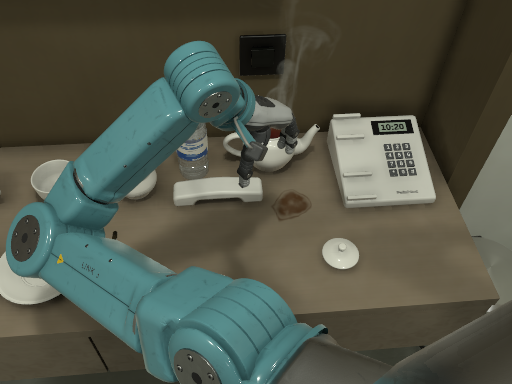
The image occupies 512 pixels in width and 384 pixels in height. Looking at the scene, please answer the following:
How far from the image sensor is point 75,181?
576mm

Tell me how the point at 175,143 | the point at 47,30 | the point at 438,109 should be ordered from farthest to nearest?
the point at 438,109
the point at 47,30
the point at 175,143

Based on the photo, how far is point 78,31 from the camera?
88.5cm

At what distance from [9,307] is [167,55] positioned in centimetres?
53.6

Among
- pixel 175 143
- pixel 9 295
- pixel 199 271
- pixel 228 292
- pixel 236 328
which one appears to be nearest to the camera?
pixel 236 328

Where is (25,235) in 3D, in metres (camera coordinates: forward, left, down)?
(0.582, 0.277, 0.052)

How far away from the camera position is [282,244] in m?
0.924

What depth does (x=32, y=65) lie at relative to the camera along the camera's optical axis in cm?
92.9

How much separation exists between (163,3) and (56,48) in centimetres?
22.4

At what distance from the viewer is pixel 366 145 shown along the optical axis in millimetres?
1027

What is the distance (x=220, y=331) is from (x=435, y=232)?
0.680 meters

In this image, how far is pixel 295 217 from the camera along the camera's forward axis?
967mm

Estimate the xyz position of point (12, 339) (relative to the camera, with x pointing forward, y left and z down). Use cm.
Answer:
(80.3, 40.3, 24.4)

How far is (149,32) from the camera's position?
89.9 cm

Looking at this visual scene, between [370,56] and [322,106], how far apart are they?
150 millimetres

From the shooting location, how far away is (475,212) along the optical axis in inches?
58.05

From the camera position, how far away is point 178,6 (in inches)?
34.10

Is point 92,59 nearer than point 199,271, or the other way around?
point 199,271

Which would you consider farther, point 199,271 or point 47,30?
point 47,30

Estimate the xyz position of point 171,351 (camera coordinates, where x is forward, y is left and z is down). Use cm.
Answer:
(42.0, 7.3, 13.8)

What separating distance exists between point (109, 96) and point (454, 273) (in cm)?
75.9

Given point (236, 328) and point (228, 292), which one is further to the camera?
point (228, 292)

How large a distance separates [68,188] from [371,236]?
584 mm
